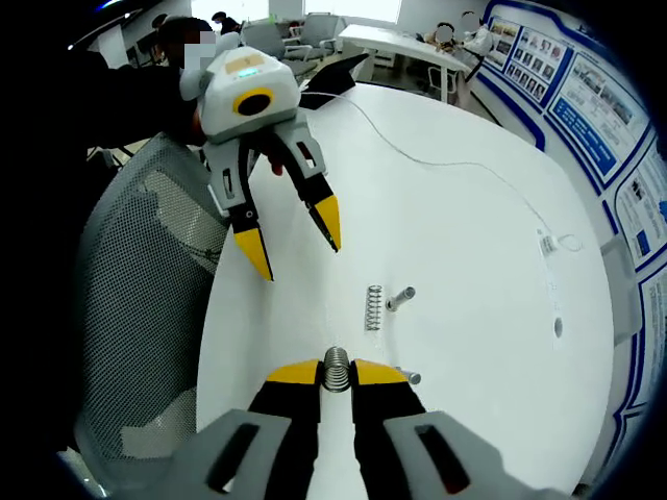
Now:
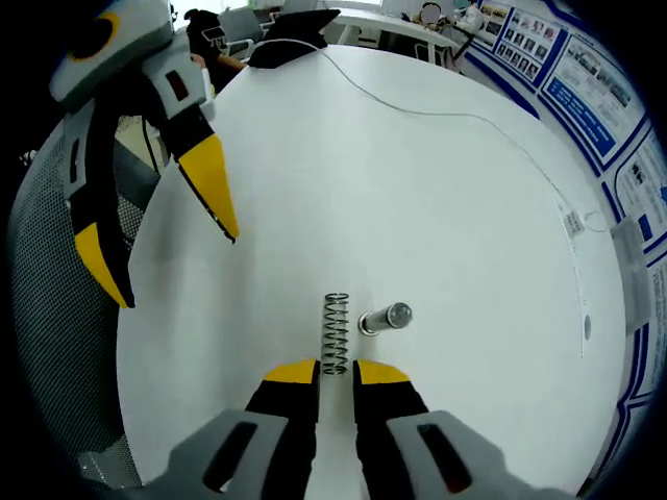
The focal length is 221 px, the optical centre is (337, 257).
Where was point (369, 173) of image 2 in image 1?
[392, 213]
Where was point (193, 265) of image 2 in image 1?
[280, 266]
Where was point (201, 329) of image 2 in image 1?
[288, 307]
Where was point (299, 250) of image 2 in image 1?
[351, 261]
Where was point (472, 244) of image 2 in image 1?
[456, 261]
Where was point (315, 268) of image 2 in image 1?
[360, 271]
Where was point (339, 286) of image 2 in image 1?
[374, 283]
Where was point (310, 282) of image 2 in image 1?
[358, 280]
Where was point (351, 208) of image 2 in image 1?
[381, 237]
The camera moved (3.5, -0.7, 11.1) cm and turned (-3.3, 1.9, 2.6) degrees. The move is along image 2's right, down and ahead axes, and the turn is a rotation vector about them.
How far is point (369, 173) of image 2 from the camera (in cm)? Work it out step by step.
In image 1: (392, 213)
Lens distortion: small
With the camera's turn undone = (392, 213) rotated by (3.3, -1.9, -2.6) degrees = (383, 198)
Shift in y = 198 - 173 = 25 px
Pixels from centre = 198 - 257 = -59 px
Depth = (focal length × move down - pixels from centre × move ahead) / shift = (221 × (-0.7) - (-59) × 11.1) / 25 = (-154.7 - (-654.9)) / 25 = 500.2 / 25 = 20.0 cm
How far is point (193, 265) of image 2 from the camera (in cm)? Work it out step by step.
In image 1: (280, 266)
Lens distortion: too large to triangulate
Depth by eye ≈ 14.5 cm
